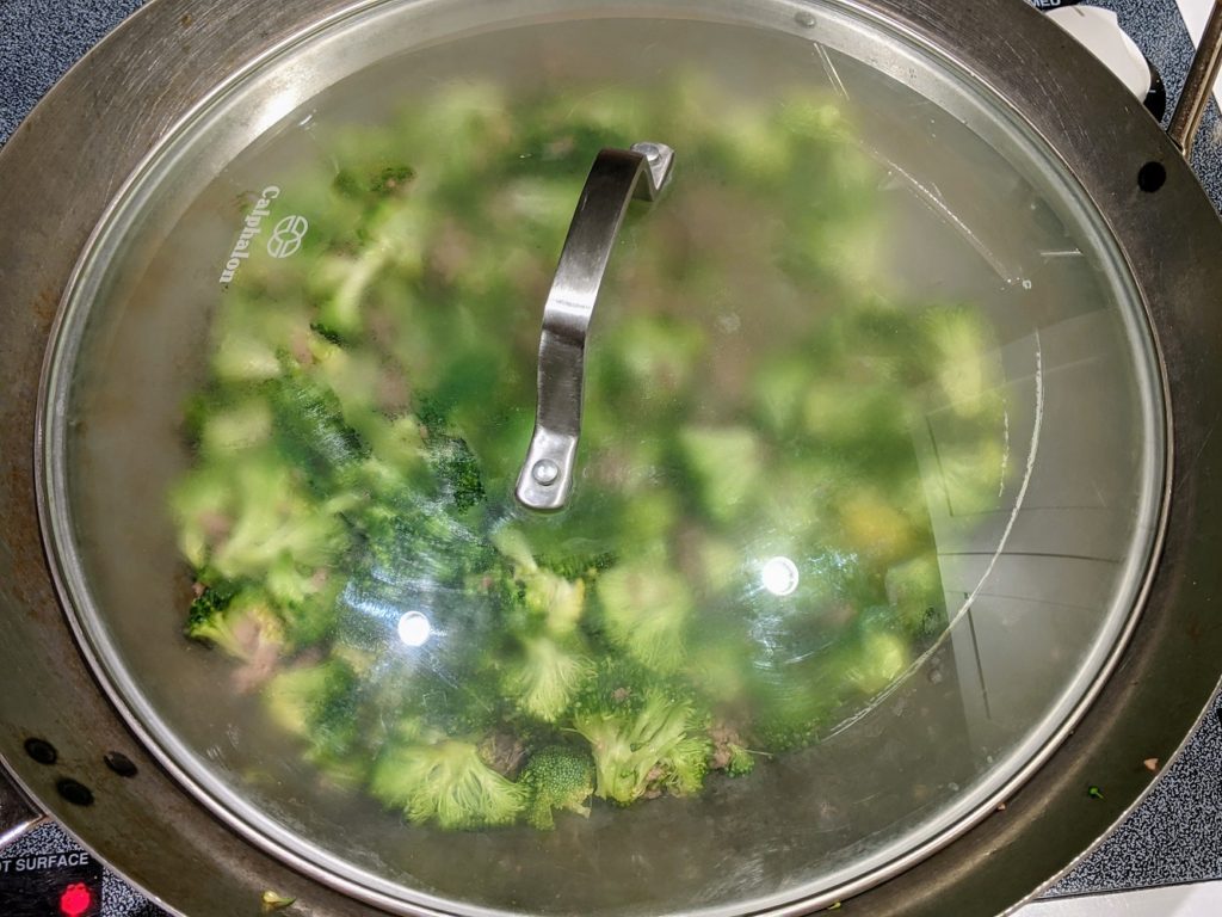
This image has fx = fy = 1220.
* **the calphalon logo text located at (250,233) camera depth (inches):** 13.5
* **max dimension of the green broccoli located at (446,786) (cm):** 3.9
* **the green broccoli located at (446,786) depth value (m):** 0.304
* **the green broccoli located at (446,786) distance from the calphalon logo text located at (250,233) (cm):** 16.1
